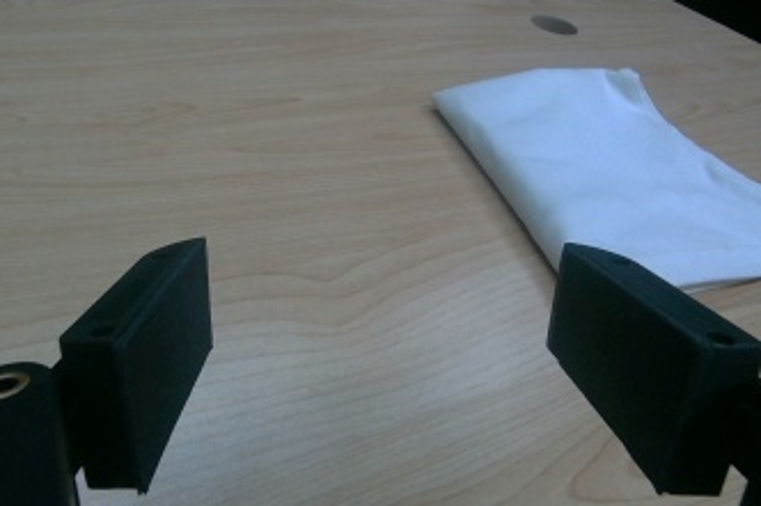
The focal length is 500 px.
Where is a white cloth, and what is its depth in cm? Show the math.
Pixel: (610, 184)
Opposite edges: (483, 81), (734, 280)
Apparent size = √((734 - 483)² + (280 - 81)²) = 320 px
Physical size ≈ 18.6 cm
Depth = focal length · physical size / apparent size = 500 · 18.6 / 320 = 29.1 cm
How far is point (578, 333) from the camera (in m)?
0.09
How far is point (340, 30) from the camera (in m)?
0.44
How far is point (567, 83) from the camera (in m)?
0.34
